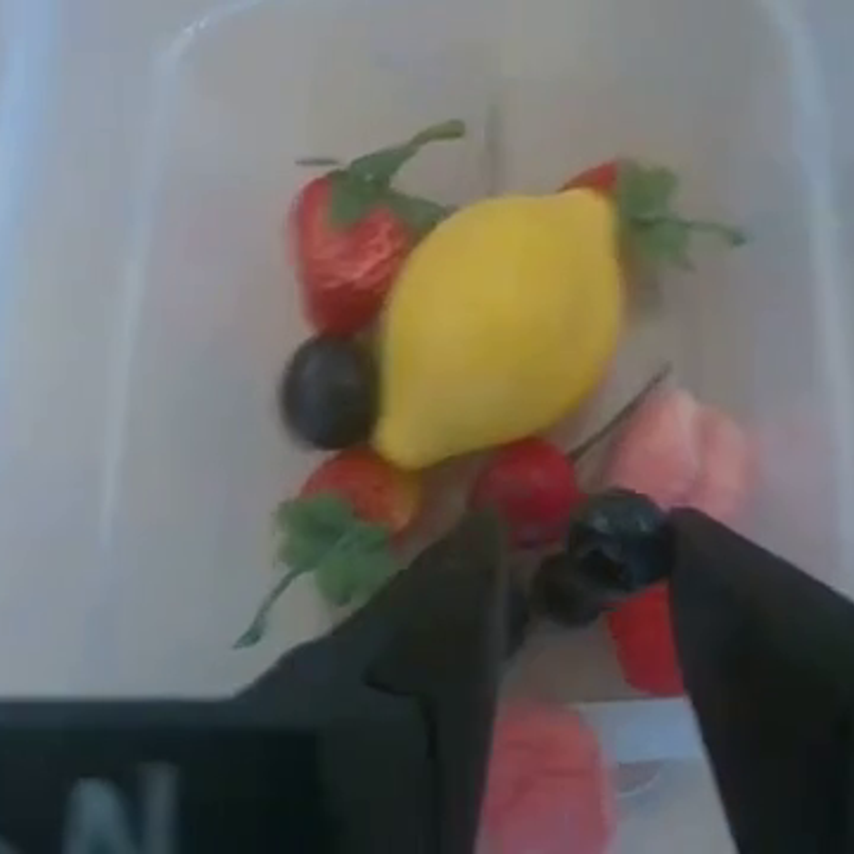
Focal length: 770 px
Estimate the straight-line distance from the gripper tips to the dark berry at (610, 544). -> roughly 4 mm
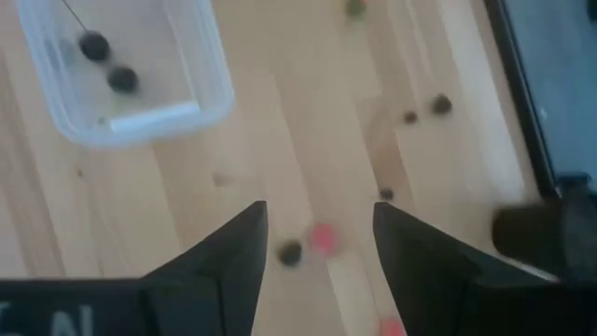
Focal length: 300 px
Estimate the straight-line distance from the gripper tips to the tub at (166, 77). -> roughly 250 mm
